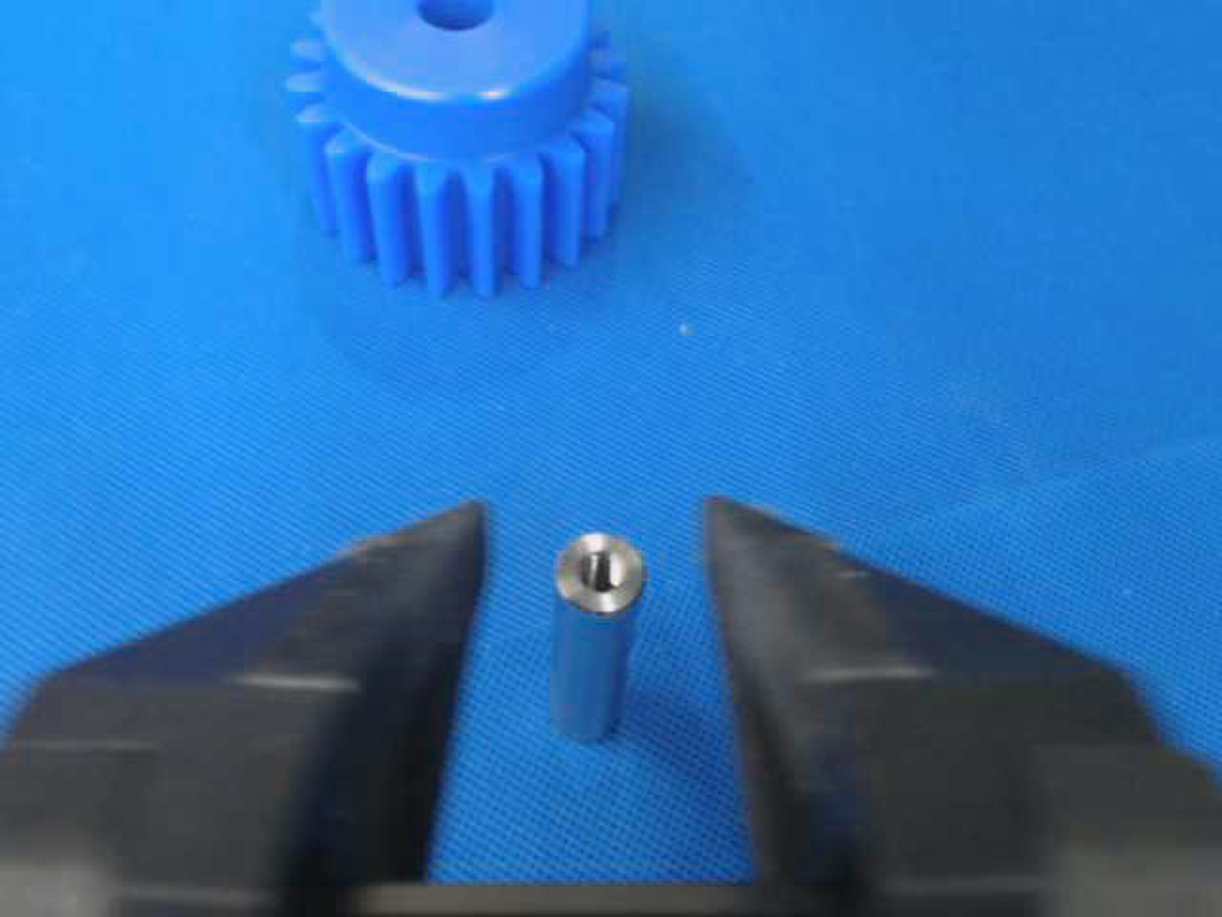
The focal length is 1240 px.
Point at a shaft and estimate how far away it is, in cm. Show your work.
Position in the image: (592, 648)
Edge pixels: (552, 634), (632, 639)
Apparent size = √((632 − 552)² + (639 − 634)²) = 80 px
Real size ≈ 1.1 cm
Distance = focal length × real size ÷ apparent size = 1240 × 1.1 ÷ 80 = 17.1 cm
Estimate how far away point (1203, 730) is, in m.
0.207
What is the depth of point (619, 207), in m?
0.262
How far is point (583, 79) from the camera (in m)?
0.230
